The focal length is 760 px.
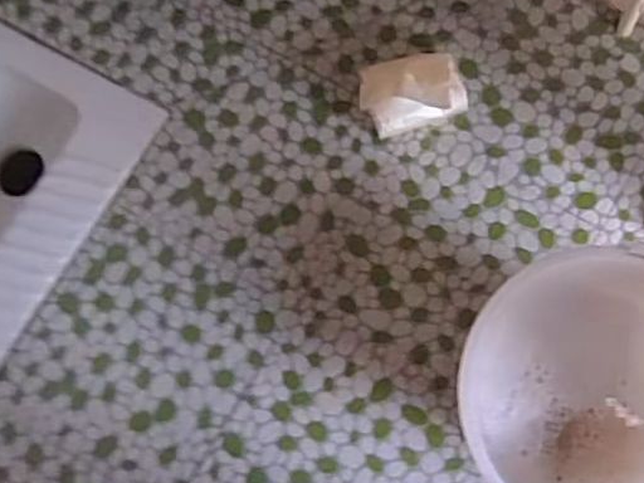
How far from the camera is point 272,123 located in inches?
43.09

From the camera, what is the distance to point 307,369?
3.258ft

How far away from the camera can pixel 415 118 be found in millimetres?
1029

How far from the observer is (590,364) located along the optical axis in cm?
83.0

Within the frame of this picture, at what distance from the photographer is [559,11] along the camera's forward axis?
1084mm

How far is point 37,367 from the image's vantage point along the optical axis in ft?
3.44

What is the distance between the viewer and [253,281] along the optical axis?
1.04 meters

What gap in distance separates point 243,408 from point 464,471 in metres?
0.29

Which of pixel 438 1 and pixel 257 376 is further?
pixel 438 1

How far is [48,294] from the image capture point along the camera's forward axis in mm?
1068

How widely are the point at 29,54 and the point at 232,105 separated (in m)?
0.30

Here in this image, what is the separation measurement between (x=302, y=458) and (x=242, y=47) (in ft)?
1.93

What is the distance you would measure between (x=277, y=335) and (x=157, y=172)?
0.29 metres

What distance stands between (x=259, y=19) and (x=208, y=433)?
23.20 inches

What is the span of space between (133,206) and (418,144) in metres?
0.40

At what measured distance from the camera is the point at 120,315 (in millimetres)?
1052

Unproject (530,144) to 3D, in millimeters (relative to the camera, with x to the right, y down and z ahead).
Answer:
(293, -136, 1035)

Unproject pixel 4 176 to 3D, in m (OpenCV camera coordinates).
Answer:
(-0.468, -0.096, 1.223)

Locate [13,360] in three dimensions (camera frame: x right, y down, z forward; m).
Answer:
(-0.398, 0.158, 1.060)
